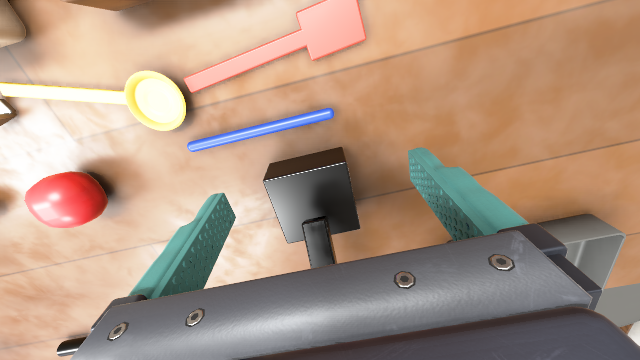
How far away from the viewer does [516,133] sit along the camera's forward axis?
25.8 cm

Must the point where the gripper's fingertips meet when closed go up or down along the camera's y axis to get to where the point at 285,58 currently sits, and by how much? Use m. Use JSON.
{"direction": "up", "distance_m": 0.110}

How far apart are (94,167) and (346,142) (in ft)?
0.87

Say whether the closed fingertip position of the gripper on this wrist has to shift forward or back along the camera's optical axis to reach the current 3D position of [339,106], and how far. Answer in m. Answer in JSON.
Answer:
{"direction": "forward", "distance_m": 0.089}

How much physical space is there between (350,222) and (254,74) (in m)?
0.17

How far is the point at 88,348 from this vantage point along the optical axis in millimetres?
60

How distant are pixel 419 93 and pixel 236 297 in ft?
0.78

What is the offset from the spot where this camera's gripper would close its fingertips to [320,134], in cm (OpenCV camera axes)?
(0.3, -4.9, 10.2)

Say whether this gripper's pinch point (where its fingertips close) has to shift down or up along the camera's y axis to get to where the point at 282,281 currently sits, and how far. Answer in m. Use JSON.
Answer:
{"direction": "down", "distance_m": 0.022}

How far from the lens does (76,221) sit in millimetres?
243

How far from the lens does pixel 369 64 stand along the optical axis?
22.5cm

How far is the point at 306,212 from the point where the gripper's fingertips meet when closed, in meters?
0.10

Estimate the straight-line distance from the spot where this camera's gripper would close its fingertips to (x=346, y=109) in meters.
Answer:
0.12

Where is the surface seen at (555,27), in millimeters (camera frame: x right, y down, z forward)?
(201, -130, 215)

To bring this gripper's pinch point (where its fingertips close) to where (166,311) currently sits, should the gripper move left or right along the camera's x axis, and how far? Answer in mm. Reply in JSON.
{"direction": "left", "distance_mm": 37}

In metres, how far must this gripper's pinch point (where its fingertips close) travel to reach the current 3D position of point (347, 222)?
0.12

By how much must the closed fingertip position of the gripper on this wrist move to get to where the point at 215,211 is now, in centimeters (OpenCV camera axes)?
(-5.5, 1.4, -1.4)

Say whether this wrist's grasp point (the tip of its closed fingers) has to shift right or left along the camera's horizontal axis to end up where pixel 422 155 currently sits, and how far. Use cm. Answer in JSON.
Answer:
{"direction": "right", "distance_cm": 5.6}

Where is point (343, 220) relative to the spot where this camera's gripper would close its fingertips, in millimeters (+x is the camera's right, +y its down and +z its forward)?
(26, 38, 103)

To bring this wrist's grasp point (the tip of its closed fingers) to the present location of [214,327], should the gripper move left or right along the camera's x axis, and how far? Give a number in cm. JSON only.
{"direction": "left", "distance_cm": 2.2}
